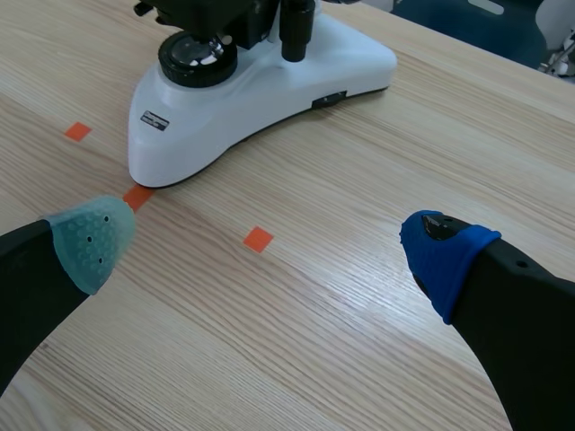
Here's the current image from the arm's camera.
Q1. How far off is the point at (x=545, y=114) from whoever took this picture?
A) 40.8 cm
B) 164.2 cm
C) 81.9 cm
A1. A)

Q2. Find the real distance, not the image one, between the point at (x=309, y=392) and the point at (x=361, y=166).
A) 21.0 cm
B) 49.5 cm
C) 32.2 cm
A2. A)

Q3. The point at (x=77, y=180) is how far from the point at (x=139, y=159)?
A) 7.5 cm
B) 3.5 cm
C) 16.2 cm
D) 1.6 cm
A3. A)

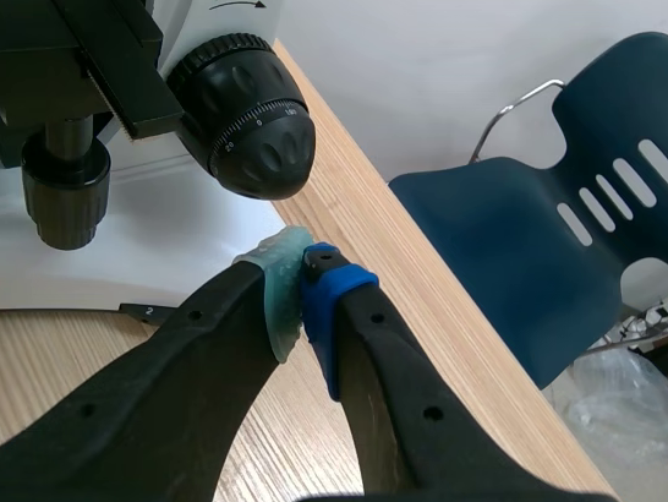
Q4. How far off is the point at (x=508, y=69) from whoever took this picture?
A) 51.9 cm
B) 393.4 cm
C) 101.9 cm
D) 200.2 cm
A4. C)

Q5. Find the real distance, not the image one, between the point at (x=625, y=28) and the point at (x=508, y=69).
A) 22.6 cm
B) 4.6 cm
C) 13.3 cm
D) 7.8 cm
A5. A)

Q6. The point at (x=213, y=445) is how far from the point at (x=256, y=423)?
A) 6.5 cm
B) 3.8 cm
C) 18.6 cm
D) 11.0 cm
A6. C)

